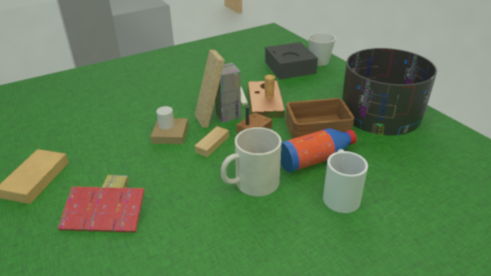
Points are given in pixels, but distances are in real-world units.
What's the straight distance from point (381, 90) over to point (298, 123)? 18.6 centimeters
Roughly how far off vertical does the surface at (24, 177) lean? 90°
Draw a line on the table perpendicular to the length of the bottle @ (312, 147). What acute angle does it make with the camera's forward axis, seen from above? 25°
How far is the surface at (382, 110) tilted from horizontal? 88°
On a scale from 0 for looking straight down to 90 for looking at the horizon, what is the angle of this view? 54°
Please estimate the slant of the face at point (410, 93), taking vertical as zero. 0°
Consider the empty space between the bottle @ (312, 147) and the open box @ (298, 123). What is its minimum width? 1.9 centimeters
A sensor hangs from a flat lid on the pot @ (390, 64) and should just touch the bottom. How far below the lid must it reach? 12.7 centimeters
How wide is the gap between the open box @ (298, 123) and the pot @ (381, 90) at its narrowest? 0.7 centimeters
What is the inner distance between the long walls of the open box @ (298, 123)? 8.5 centimeters
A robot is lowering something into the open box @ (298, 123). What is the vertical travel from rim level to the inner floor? 4.5 centimeters
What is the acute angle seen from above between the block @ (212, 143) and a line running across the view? 59°
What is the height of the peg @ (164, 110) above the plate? 3.9 centimeters
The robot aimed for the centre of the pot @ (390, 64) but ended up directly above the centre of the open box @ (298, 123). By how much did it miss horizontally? 17.4 centimeters
